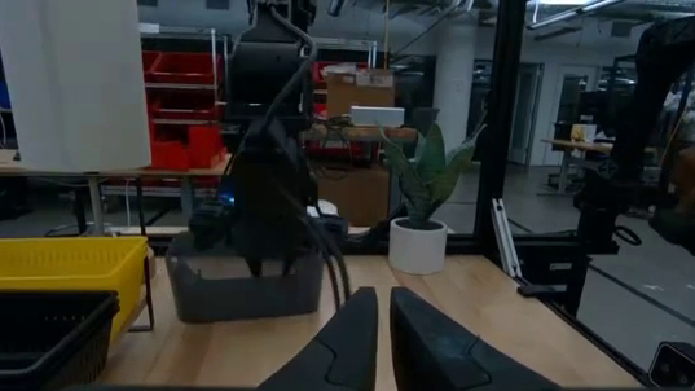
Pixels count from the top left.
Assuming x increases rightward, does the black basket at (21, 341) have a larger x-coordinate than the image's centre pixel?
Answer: no
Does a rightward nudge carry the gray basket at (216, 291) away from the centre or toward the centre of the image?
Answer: toward the centre
